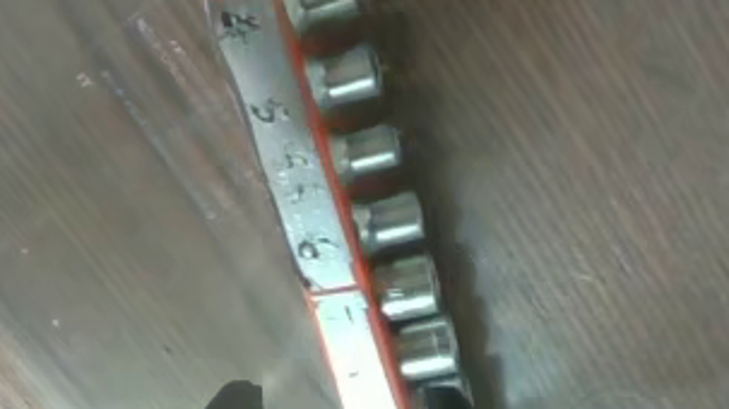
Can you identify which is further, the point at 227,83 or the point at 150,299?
the point at 150,299

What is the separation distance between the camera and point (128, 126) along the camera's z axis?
147mm

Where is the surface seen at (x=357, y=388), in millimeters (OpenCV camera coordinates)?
(-2, 35, 153)

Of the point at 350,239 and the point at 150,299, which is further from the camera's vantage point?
the point at 150,299

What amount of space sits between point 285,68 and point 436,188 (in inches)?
1.46

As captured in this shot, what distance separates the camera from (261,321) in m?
0.16

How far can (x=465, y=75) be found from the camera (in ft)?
0.44

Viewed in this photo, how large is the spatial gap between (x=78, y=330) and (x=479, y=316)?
8.6 cm

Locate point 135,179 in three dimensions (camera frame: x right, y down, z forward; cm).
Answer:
(-4.5, -0.5, 15.2)

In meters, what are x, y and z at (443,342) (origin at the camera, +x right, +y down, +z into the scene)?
(0.014, 0.025, 0.147)

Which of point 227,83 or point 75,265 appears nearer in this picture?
point 227,83

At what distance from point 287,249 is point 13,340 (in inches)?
2.72

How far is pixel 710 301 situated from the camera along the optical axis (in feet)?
0.48

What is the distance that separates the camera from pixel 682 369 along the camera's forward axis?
0.504ft

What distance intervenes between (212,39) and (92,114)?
0.03m

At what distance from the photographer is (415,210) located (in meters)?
0.14

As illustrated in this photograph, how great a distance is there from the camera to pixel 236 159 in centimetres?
14.7

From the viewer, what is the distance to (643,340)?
15.2 cm

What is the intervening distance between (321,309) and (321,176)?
27 mm

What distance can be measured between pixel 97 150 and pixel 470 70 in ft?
0.24

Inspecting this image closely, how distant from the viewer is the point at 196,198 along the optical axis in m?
0.15
